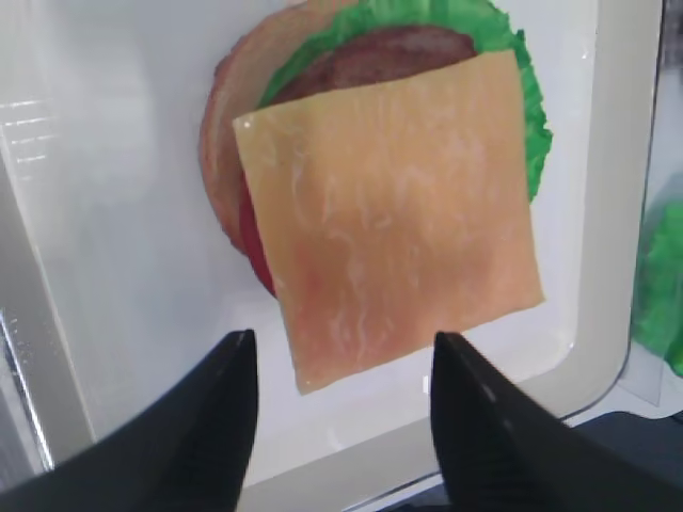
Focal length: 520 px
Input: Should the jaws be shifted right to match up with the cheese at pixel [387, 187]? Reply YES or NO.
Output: YES
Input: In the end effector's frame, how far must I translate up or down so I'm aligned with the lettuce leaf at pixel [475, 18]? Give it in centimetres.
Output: Up 7.2 centimetres
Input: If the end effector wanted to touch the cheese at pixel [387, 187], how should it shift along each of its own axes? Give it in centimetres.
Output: Right 1.2 centimetres, up 2.7 centimetres, forward 4.2 centimetres
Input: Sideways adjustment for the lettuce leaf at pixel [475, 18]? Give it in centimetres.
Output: Right 4.4 centimetres
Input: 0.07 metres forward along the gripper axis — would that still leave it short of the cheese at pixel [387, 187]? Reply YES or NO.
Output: NO
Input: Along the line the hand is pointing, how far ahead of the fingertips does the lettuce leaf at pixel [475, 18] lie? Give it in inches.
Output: About 3.5 inches
